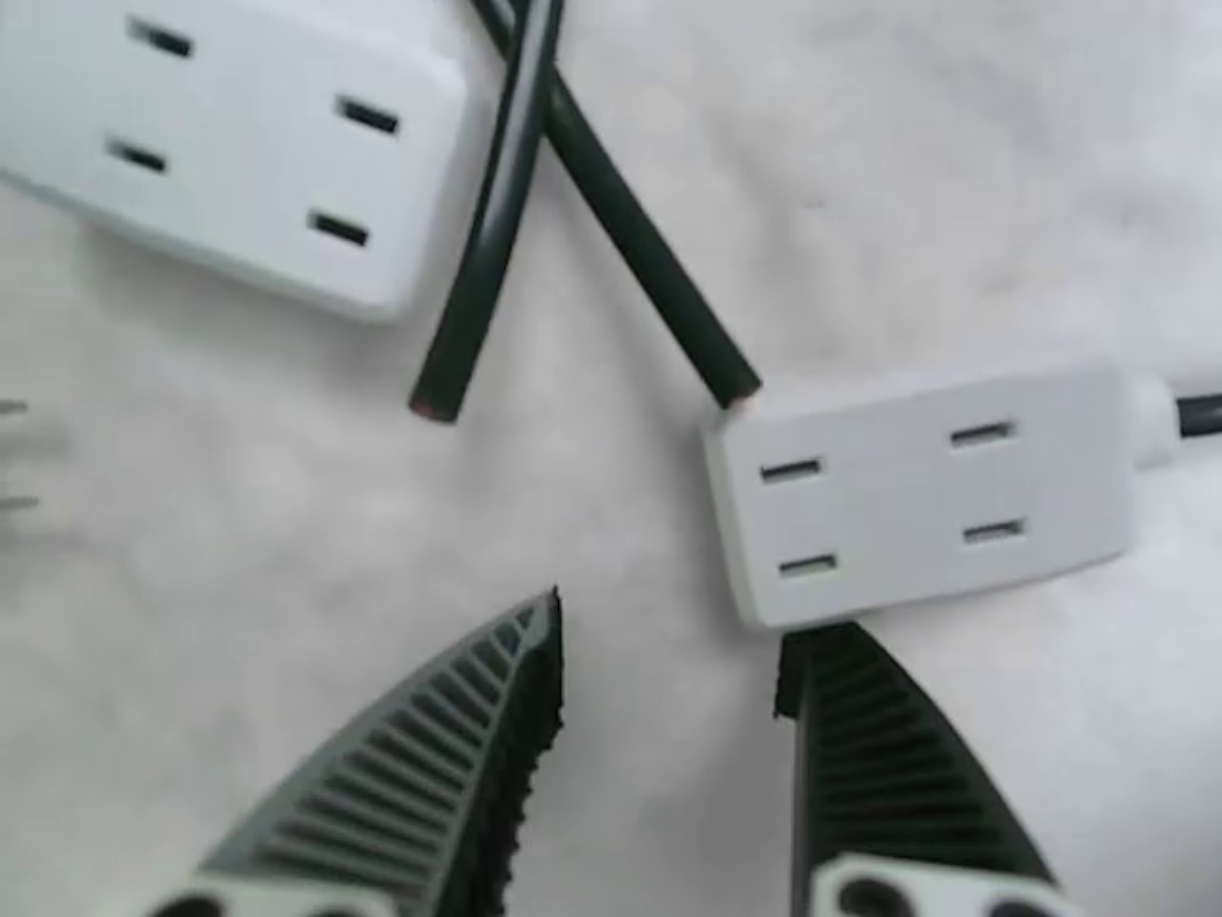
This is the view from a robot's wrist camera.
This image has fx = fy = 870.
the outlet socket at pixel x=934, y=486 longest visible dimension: 2 inches
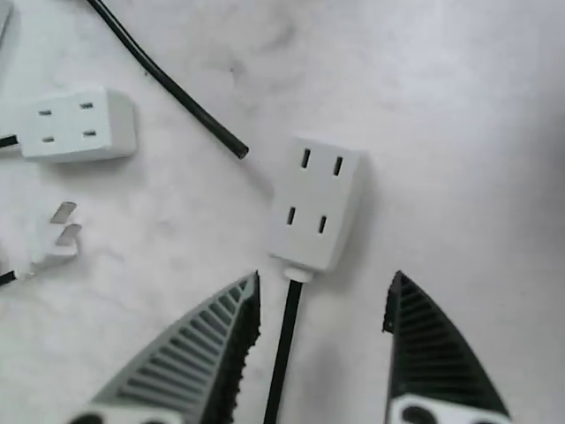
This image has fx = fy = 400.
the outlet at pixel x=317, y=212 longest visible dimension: 2 inches
